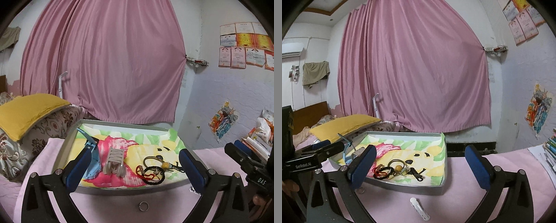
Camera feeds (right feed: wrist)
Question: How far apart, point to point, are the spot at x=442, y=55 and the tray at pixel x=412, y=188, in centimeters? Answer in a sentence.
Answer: I get 126.1 centimeters.

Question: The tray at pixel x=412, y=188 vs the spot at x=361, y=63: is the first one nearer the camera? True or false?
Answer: true

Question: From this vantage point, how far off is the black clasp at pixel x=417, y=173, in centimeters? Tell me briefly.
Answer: About 22.6 centimeters from the camera.

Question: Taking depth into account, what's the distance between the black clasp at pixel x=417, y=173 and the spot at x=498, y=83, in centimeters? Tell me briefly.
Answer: Around 138.6 centimeters.

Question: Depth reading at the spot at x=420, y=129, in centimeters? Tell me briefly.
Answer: Maybe 140.2 centimeters.

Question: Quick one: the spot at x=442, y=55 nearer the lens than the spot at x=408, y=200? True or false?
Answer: false

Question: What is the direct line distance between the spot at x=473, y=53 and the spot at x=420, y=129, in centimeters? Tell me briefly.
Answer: Close to 120.5 centimeters.

